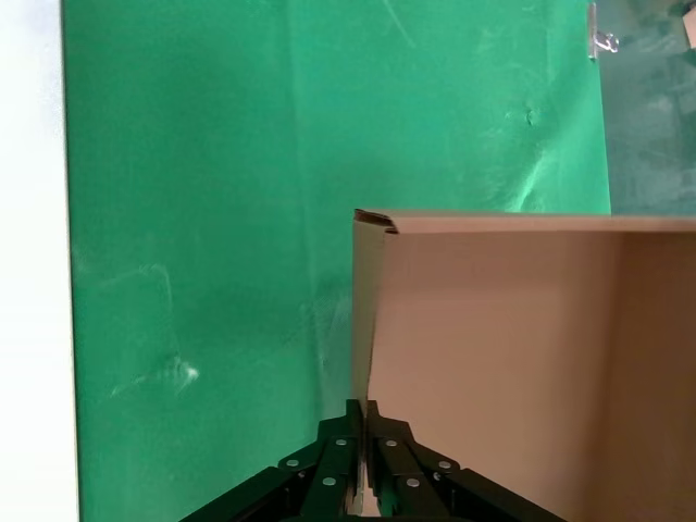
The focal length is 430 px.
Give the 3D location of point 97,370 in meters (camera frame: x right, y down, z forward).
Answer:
(-0.118, 0.050, 0.197)

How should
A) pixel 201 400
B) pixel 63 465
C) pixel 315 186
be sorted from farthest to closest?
pixel 315 186 > pixel 201 400 > pixel 63 465

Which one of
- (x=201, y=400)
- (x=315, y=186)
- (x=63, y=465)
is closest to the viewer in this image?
(x=63, y=465)

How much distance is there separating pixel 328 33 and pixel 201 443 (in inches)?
10.57

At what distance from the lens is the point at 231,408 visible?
0.769 ft

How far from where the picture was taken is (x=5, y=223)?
179 millimetres

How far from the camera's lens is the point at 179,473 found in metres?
0.22

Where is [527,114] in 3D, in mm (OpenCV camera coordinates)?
(179, -149, 426)

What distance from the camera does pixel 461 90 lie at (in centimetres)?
37.0

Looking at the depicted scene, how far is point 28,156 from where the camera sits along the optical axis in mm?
186

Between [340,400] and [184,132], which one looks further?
[340,400]

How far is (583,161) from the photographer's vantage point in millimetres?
478

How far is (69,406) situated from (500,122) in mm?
393

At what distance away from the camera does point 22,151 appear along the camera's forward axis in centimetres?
18.4

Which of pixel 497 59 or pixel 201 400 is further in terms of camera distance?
pixel 497 59

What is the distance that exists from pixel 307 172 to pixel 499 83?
24.2 centimetres

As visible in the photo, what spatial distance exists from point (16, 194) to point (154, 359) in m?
0.10

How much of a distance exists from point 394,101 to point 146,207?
0.20m

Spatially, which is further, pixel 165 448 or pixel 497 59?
pixel 497 59

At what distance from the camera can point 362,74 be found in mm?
305

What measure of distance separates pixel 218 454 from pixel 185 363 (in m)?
0.05

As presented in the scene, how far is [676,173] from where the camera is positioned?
273.7cm

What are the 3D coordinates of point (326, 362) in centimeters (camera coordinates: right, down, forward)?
(-1.5, 6.4, 27.3)
